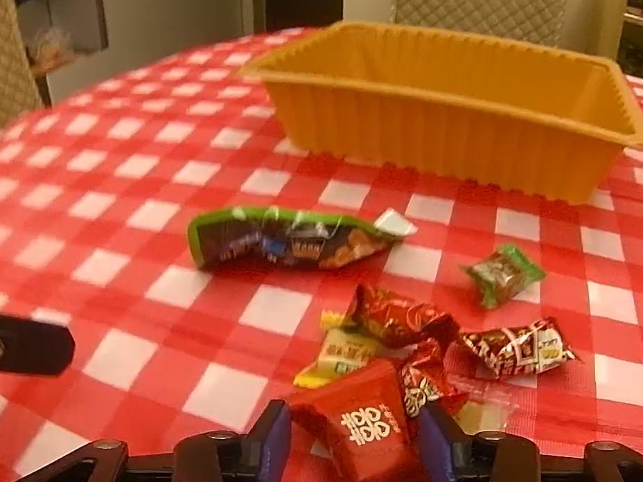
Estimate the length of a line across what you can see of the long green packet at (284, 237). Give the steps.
Physical size ≈ 10.6 cm
Endpoints: (188, 237), (400, 237)
Apparent size = 400 − 188 = 212 px
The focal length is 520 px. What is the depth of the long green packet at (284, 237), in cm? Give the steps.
Distance = focal length × physical size / apparent size = 520 × 10.6 / 212 = 26.0 cm
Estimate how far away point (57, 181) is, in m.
0.357
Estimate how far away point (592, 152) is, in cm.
28.9
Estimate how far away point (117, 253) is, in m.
0.283
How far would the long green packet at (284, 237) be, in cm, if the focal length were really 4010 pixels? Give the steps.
Distance = focal length × physical size / apparent size = 4010 × 10.6 / 212 = 200.5 cm
